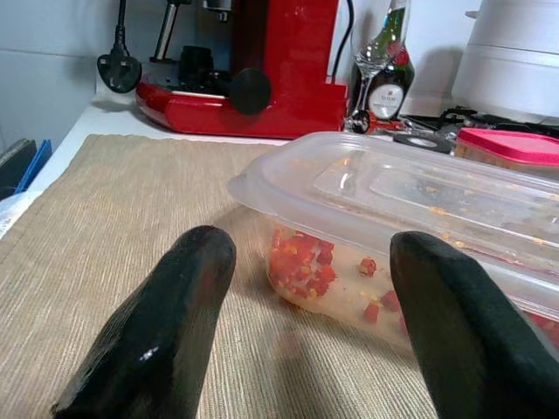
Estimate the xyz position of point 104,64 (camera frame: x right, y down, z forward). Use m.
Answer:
(-0.209, -0.169, 0.413)

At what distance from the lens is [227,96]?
0.400 meters

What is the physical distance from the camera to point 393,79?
1.826 feet

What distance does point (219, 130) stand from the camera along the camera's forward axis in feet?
1.345

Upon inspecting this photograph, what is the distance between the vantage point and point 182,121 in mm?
399

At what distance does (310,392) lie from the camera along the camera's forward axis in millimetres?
120

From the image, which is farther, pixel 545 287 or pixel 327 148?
pixel 327 148

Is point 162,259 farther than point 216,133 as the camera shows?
No

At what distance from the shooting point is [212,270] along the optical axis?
80 millimetres

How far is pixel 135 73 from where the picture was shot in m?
0.429

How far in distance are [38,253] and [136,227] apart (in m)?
0.048

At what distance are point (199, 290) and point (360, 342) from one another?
0.310ft

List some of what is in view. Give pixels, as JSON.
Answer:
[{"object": "container", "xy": [418, 210]}]

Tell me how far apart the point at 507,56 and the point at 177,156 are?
0.502 metres

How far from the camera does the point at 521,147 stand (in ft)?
0.821

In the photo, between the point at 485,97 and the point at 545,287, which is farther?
the point at 485,97

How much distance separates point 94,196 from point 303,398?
0.595 ft

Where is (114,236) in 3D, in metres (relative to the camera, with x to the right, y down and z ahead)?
(-0.090, 0.015, 0.189)
